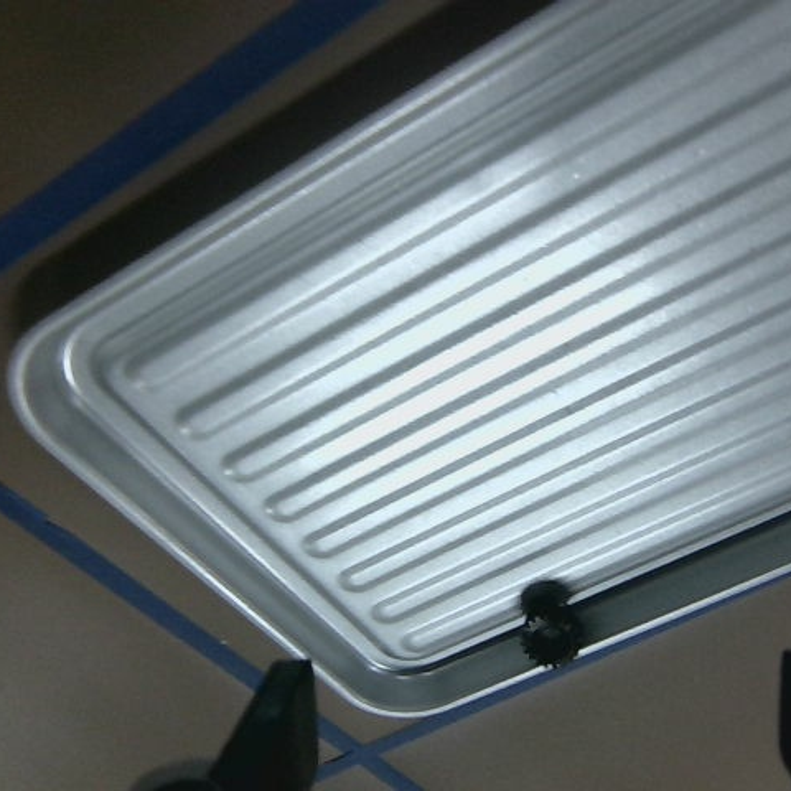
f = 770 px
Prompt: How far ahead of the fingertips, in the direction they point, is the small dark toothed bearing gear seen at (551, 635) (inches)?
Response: In the pointing direction, the distance still to close between the jaws and the small dark toothed bearing gear seen at (551, 635) is 4.1 inches.

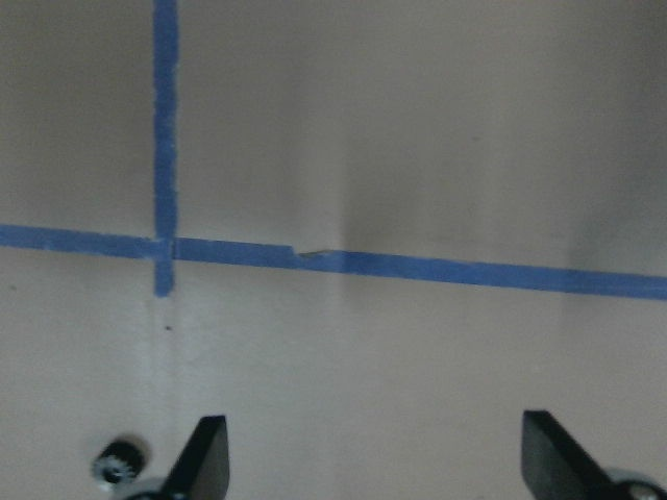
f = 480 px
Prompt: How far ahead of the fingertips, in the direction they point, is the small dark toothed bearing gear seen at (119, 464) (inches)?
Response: In the pointing direction, the distance still to close between the jaws and the small dark toothed bearing gear seen at (119, 464) is 2.3 inches.

